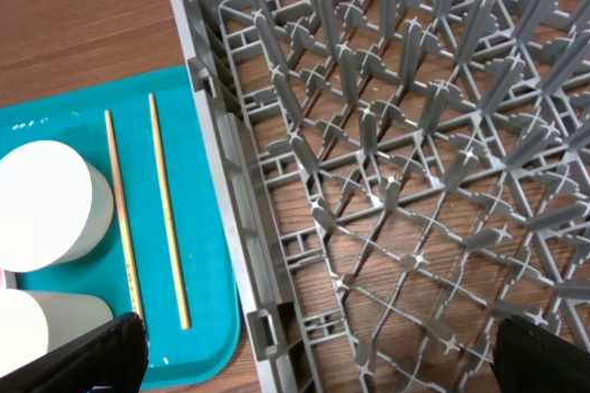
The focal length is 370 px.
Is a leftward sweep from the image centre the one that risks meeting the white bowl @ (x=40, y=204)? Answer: Yes.
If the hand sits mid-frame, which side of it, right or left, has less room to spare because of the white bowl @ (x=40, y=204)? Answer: Left.
